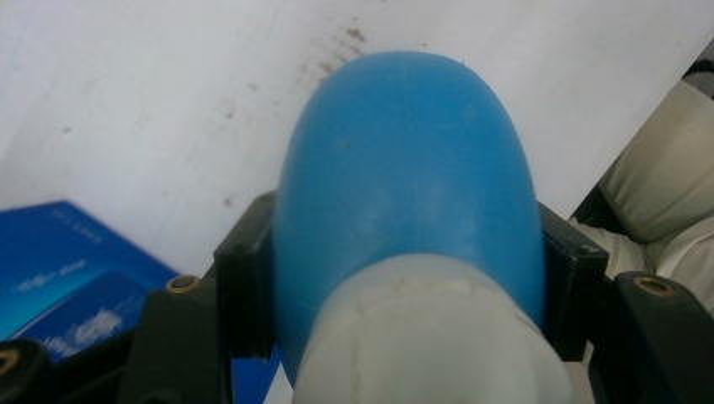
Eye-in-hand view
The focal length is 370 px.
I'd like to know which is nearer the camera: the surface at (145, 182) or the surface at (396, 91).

The surface at (396, 91).

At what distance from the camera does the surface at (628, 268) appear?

0.454 m.

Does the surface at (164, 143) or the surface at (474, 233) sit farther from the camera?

The surface at (164, 143).

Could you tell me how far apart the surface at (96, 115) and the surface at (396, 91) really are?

0.337 m.

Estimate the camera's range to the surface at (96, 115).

0.317 m.

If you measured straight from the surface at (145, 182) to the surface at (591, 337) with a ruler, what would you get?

0.349 m.

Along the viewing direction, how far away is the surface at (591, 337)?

0.077 m.

